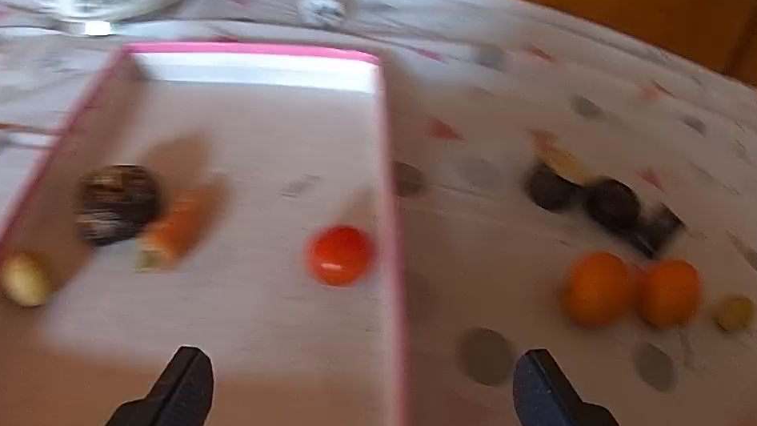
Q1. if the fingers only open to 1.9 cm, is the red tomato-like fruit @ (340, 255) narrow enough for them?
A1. No.

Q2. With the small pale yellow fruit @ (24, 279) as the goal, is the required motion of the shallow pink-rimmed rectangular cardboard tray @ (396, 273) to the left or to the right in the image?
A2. Left.

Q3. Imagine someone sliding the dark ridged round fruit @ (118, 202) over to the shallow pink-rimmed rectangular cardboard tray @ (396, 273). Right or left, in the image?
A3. Right.

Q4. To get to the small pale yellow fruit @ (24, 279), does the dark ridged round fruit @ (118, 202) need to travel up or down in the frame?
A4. Down.

